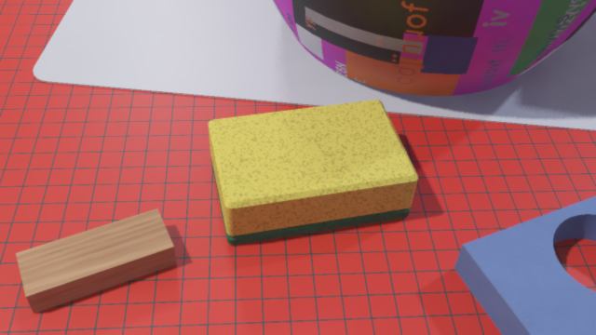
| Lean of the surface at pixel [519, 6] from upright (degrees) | 8 degrees |
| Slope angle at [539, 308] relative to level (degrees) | 0 degrees |
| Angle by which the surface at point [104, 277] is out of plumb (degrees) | 0 degrees |
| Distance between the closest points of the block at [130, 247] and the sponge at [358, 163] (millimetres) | 25 mm |
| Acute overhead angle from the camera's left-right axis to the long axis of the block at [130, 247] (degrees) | 26 degrees |
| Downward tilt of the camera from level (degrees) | 46 degrees |
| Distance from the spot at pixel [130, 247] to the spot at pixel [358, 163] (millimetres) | 108 mm |
